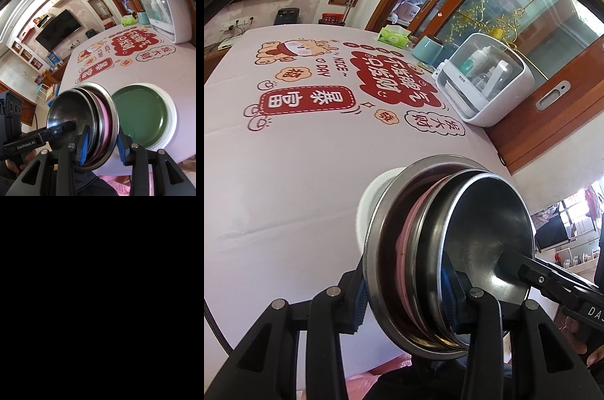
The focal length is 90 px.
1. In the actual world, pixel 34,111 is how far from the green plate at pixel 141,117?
3.684 m
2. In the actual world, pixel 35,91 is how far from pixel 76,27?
2.876 m
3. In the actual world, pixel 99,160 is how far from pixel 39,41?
2.702 m
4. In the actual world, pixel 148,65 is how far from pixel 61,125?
0.361 m
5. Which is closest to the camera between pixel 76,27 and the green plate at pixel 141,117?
the green plate at pixel 141,117
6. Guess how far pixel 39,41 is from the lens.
1.704 m
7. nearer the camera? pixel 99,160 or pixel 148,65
pixel 99,160
